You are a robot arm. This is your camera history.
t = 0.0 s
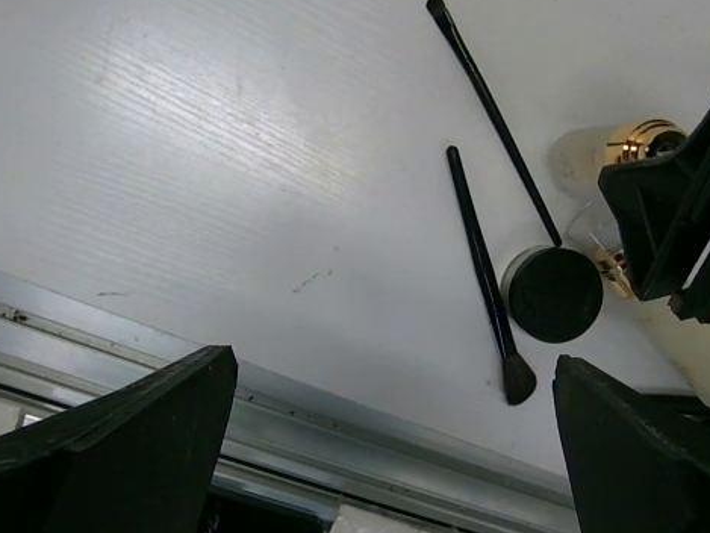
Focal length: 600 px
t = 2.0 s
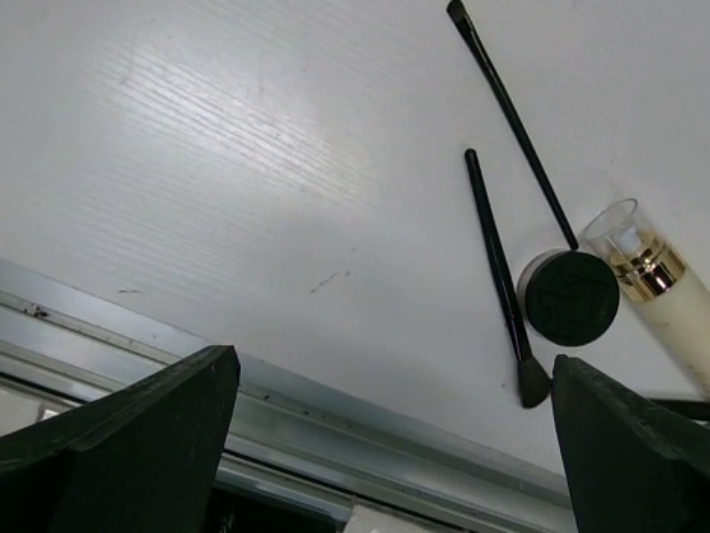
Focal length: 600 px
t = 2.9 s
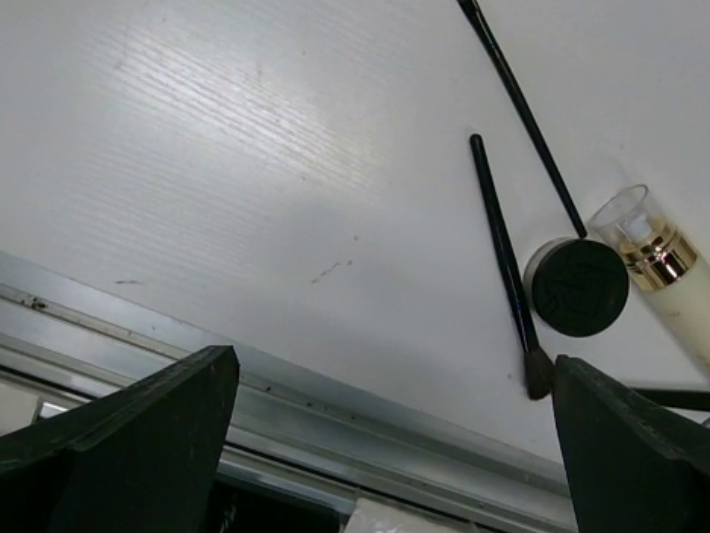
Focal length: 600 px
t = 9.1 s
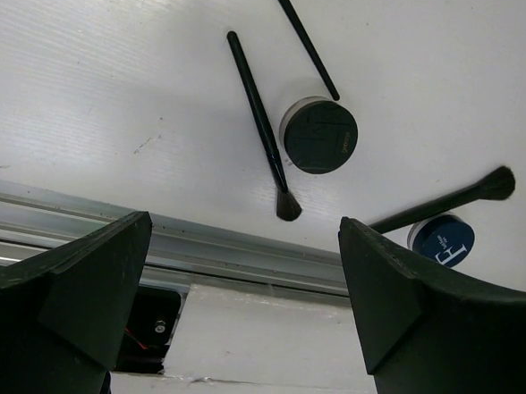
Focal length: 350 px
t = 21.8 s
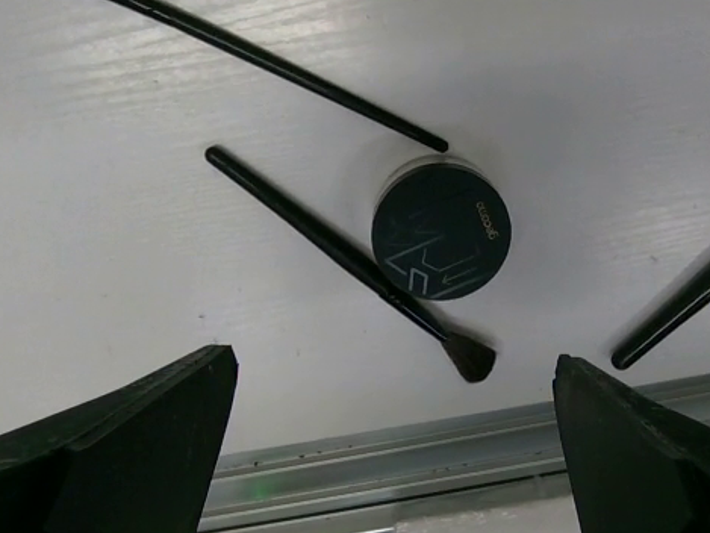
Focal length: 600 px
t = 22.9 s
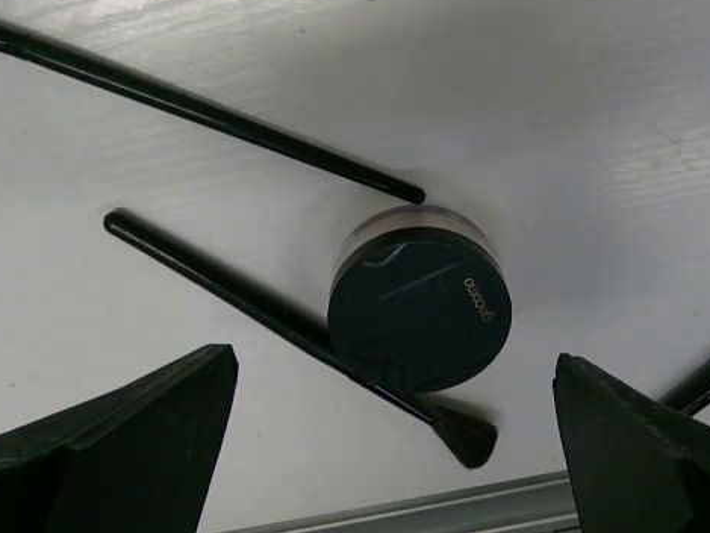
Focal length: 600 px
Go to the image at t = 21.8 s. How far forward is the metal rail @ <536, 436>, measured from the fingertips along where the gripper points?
About 8.4 cm
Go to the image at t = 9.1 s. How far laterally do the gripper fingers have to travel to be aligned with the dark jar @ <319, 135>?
Right 5.6 cm
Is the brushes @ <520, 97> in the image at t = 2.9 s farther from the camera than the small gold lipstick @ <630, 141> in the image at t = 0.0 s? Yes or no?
Yes
